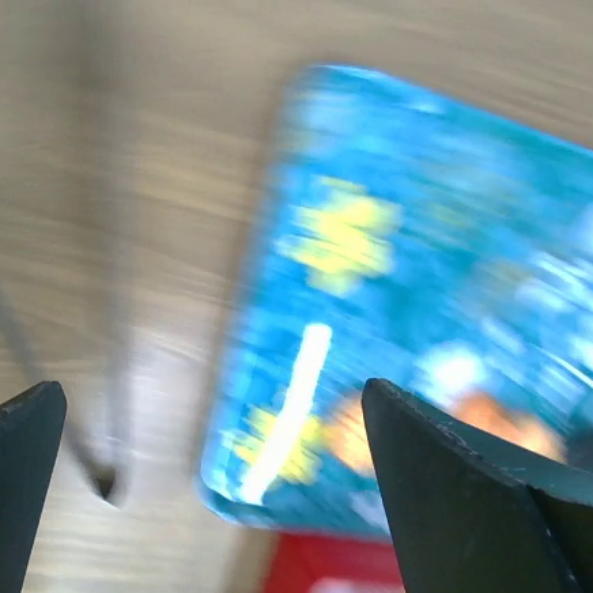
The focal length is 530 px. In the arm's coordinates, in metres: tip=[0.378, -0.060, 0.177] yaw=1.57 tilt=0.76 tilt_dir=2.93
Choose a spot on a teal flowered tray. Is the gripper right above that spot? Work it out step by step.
Teal flowered tray: at (450, 252)
Where the gripper would land: (159, 323)
Offset right in the image ≈ 0.180 m
Offset up in the image ≈ 0.040 m
Image right, in the arm's axes = (cos(yaw), sin(yaw)) = (cos(1.57), sin(1.57)) = (0.001, 1.000)
Image up, in the arm's axes = (-sin(yaw), cos(yaw)) = (-1.000, 0.001)
Move = offset right × image right + offset up × image up = 0.180 × (0.001, 1.000) + 0.040 × (-1.000, 0.001) = (-0.040, 0.180) m
New position = tip + move = (0.378, -0.060) + (-0.040, 0.180) = (0.338, 0.120) m
Length of the move = √((-0.040)² + 0.180²) = 0.184 m
Lined up (within 0.02 m)? 0.184 ≥ 0.02, so no
